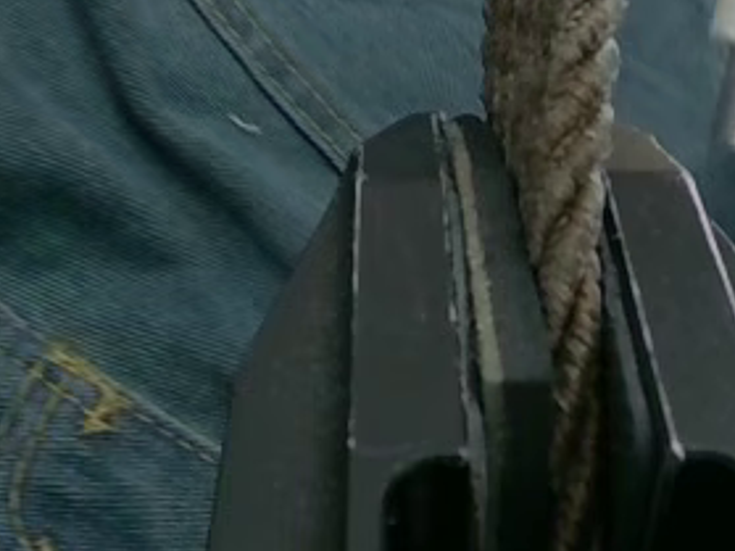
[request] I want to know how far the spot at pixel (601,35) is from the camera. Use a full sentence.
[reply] Seen from the camera, the spot at pixel (601,35) lies at a depth of 7 cm.
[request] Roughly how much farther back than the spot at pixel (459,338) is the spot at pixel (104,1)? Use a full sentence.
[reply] The difference in camera distance, the spot at pixel (104,1) minus the spot at pixel (459,338), is 17 cm.
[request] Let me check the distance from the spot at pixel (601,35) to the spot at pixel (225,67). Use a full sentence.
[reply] Between the spot at pixel (601,35) and the spot at pixel (225,67), the distance is 18 cm.
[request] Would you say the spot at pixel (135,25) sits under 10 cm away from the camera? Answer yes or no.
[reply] No
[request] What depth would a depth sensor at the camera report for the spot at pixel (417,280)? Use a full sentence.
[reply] The camera's distance to the spot at pixel (417,280) comes out to 6 cm.
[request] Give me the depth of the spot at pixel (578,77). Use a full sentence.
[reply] The picture puts the spot at pixel (578,77) at a depth of 7 cm.
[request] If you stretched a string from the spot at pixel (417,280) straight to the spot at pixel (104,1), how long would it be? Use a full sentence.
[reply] The spot at pixel (417,280) and the spot at pixel (104,1) sit about 19 cm from each other.
